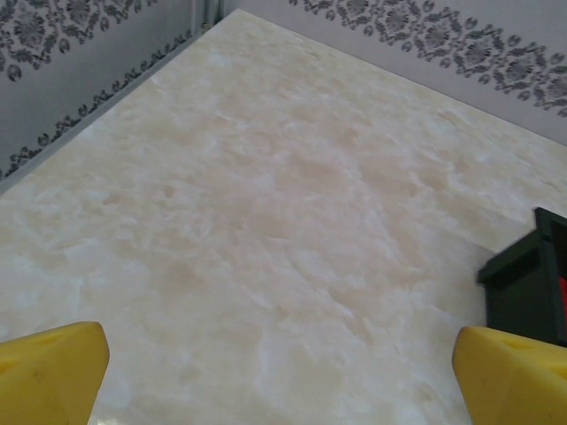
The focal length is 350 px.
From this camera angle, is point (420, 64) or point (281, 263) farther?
point (420, 64)

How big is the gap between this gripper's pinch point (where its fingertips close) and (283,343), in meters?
0.17

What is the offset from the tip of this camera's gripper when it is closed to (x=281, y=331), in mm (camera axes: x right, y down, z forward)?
(2, 53, 169)

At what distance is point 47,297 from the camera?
0.24 meters

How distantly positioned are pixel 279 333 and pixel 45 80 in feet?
1.07

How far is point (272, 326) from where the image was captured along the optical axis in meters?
0.26

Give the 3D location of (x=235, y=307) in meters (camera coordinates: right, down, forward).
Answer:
(-0.032, 0.070, 0.266)

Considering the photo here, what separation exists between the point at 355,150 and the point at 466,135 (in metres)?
0.18

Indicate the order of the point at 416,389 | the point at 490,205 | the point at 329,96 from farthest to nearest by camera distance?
the point at 329,96 → the point at 490,205 → the point at 416,389

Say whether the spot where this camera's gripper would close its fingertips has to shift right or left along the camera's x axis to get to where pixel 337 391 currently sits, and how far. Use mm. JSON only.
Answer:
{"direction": "right", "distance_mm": 42}

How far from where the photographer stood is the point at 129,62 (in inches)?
17.42

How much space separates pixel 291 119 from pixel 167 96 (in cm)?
14.3

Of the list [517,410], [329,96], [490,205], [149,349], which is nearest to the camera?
[517,410]

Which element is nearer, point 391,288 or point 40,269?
point 40,269

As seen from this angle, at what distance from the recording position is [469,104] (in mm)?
524

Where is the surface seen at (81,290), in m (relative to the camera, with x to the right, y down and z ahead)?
(-0.141, 0.054, 0.250)

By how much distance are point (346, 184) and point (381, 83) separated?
0.732ft

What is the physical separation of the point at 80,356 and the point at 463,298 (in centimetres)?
32.2

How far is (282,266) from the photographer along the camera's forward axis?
0.30 metres

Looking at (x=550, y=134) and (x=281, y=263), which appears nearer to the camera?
(x=281, y=263)

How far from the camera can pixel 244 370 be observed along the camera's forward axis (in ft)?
0.79

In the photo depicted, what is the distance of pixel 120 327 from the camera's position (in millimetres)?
241

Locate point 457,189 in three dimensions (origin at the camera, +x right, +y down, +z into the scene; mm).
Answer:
(210, -31, 404)

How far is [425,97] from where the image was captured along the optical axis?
510 mm

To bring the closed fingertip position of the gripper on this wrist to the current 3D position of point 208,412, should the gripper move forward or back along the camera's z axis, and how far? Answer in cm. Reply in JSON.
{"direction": "forward", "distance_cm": 12.8}

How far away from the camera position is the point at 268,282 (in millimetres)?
285

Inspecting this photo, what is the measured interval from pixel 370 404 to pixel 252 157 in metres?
0.25
